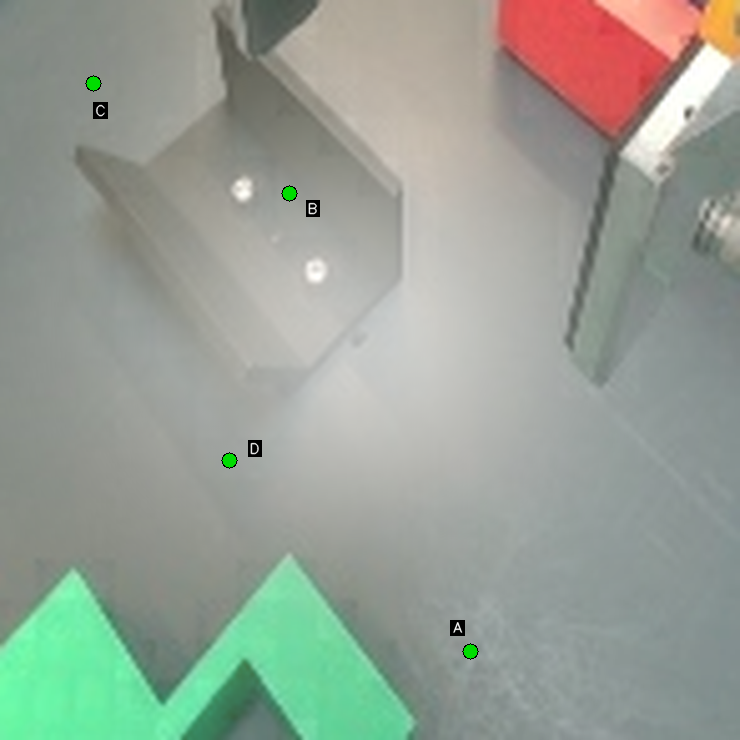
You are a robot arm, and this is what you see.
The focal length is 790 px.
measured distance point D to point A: 0.111 meters
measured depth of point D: 0.323 meters
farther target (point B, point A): point B
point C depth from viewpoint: 0.409 meters
